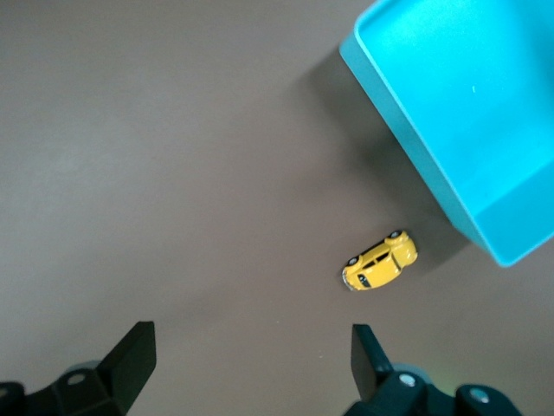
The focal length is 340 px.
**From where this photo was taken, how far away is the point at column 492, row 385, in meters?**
0.574 m

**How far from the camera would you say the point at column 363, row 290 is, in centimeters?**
49.8 cm

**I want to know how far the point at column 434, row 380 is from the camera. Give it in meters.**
0.560 m

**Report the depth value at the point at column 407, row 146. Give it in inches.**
16.2 in

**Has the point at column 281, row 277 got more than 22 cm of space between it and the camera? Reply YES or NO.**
YES

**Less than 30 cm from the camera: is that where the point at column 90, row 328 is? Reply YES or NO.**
NO

